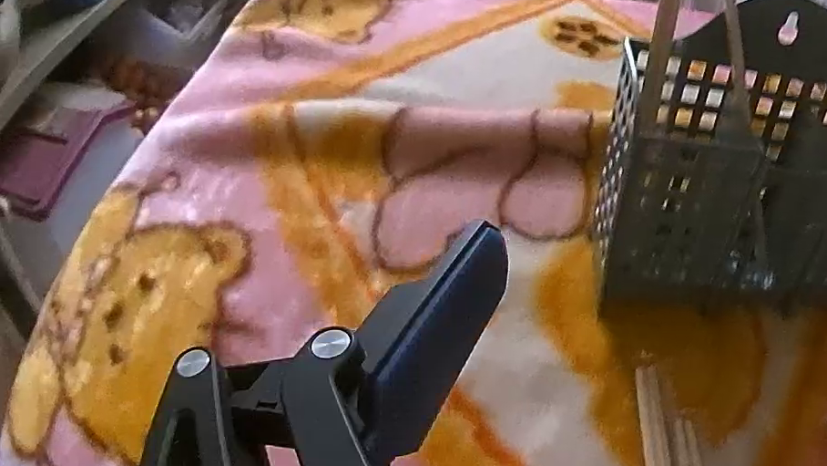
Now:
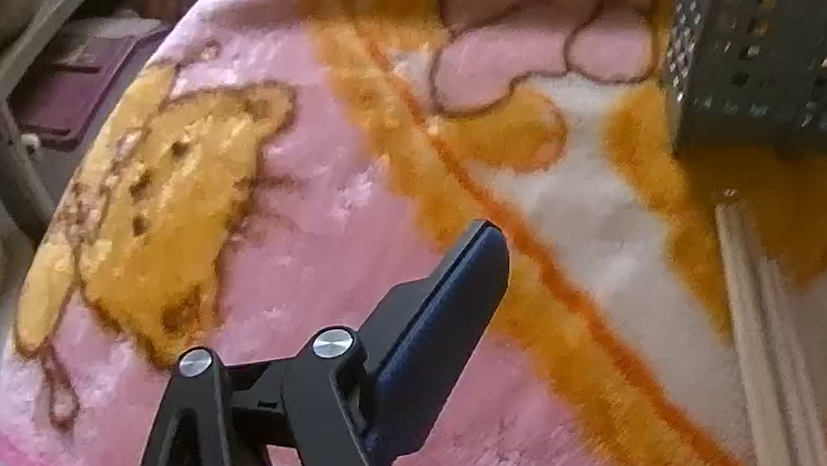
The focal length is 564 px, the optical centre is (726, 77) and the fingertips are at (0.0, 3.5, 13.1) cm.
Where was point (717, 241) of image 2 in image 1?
[636, 403]
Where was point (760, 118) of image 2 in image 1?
[680, 283]
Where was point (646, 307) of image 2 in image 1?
[568, 464]
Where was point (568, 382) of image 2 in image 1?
out of view
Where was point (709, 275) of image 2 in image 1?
[627, 435]
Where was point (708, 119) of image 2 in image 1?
[629, 284]
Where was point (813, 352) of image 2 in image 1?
out of view
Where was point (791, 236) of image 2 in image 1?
[710, 393]
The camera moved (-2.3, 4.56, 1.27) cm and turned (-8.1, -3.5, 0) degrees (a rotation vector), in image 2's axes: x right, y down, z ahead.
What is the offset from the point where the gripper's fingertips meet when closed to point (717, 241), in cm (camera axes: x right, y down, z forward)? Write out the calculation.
Match in image 1: (636, 403)
Lens distortion: too large to triangulate
Depth by eye ≈ 23.5 cm
Right of the camera ≈ -0.4 cm
Down from the camera ≈ 7.0 cm
From the fingertips = (right, down, depth) - fingertips = (-0.4, 7.0, 23.5) - (0.0, 3.5, 13.1) = (-0.4, 3.5, 10.4) cm
Between the fingers? no
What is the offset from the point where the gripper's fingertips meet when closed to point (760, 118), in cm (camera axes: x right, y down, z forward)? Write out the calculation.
Match in image 1: (680, 283)
Lens distortion: too large to triangulate
Depth by eye ≈ 27.8 cm
Right of the camera = (x - centre x) · depth / focal length = (760 - 726) · 27.8 / 564 = 1.7 cm
Down from the camera = (y - centre y) · depth / focal length = (118 - 77) · 27.8 / 564 = 2.0 cm
From the fingertips = (right, down, depth) - fingertips = (1.7, 2.0, 27.8) - (0.0, 3.5, 13.1) = (1.7, -1.5, 14.7) cm
Between the fingers? no
